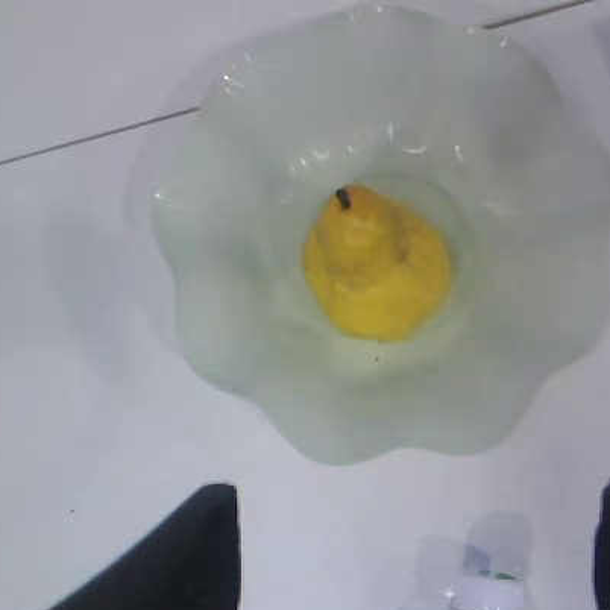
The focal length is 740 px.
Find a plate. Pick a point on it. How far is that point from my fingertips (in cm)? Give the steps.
Where the fingertips would meet: at (416, 536), depth ≈ 12.0 cm
Plate: at (525, 304), depth ≈ 37.5 cm
Forward = object depth − fingertip depth = 37.5 − 12.0 = 25.5 cm
Right of the fingertips ≈ 6.0 cm
Down from the fingertips ≈ -5.0 cm
Straight-line distance = √(forward² + right² + down²) = √(25.5² + 6.0² + (-5.0)²) = 26.7 cm
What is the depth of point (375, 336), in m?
0.353
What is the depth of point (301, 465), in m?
0.385
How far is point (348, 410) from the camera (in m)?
0.361
